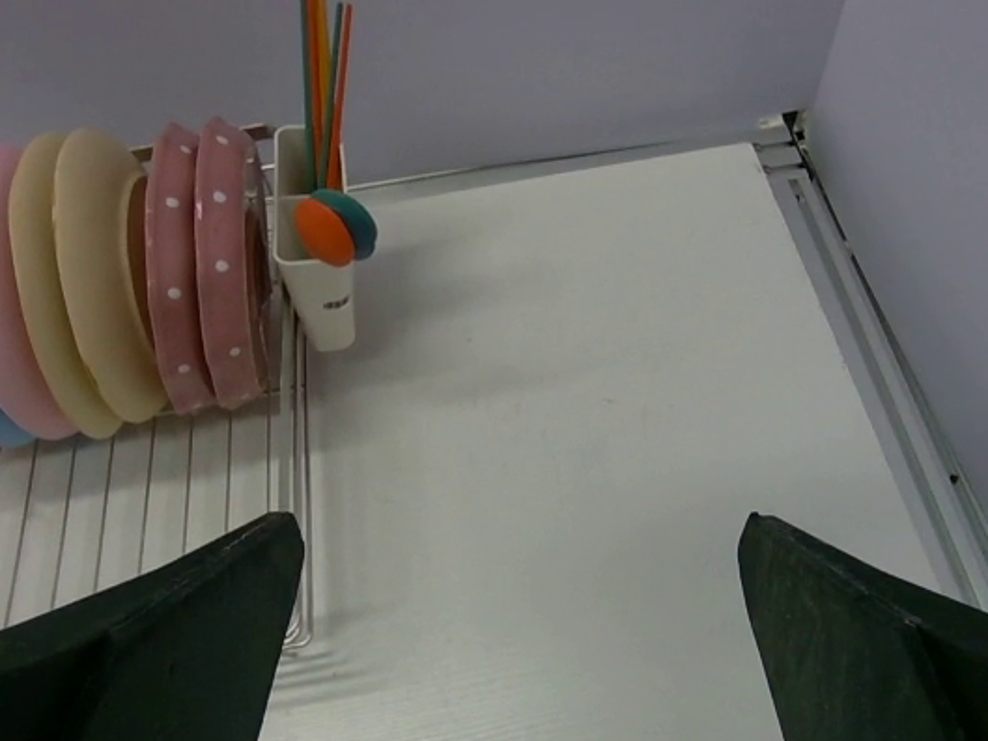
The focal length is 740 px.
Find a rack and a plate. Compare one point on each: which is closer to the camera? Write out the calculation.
Rack: pixel (45, 523), depth ≈ 53.5 cm
Plate: pixel (32, 243), depth ≈ 40.0 cm
Compare the depths: 40.0 < 53.5
Closer to the camera: plate
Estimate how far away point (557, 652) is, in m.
0.460
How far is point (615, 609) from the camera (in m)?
0.468
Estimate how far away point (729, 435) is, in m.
0.519
